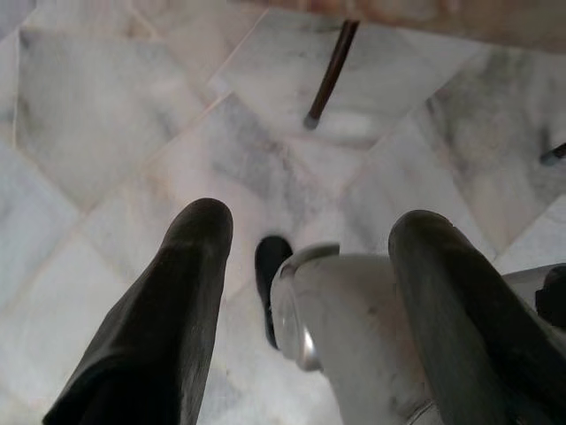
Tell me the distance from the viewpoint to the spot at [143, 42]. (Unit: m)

0.631 meters.

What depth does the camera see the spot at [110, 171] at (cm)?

61.1 centimeters.

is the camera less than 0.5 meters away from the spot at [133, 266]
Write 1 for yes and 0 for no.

0

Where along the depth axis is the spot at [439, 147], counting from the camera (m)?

0.659 meters.

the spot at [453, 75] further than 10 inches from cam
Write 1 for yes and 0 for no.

1

